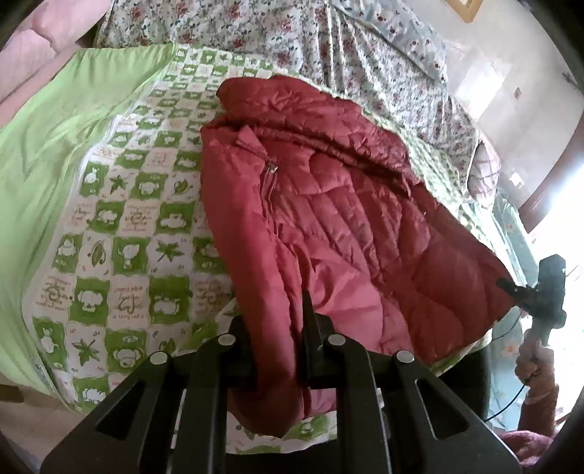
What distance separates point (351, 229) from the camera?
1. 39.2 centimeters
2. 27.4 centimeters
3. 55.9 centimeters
2. 27.4 centimeters
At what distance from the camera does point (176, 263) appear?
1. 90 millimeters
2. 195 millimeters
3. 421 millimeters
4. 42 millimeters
2. 195 millimeters
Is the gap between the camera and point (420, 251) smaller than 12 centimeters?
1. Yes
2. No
2. No
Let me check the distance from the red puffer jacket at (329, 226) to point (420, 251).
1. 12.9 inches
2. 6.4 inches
2. 6.4 inches
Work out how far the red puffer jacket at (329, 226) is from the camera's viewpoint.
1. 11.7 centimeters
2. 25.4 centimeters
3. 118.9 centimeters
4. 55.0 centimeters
2. 25.4 centimeters
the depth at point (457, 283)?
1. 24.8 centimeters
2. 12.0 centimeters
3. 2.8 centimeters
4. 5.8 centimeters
1. 24.8 centimeters
